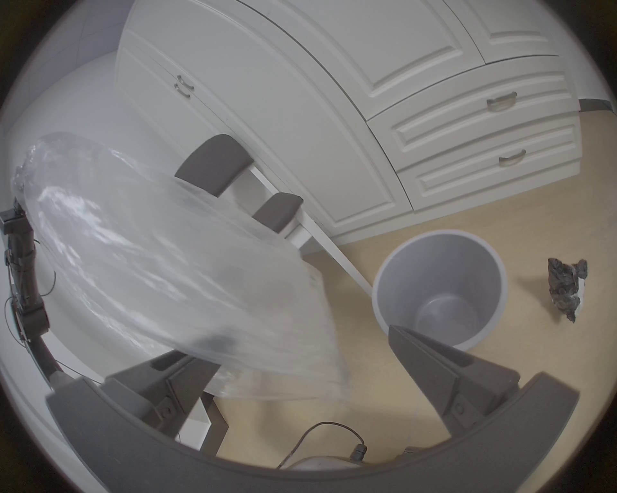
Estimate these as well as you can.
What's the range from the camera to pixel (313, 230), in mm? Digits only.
379

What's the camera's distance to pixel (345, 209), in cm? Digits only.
68.1

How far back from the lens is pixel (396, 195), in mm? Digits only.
545

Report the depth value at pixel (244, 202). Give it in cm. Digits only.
84.9

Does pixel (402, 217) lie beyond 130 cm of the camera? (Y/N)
N

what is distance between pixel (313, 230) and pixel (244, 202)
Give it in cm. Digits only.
62.3

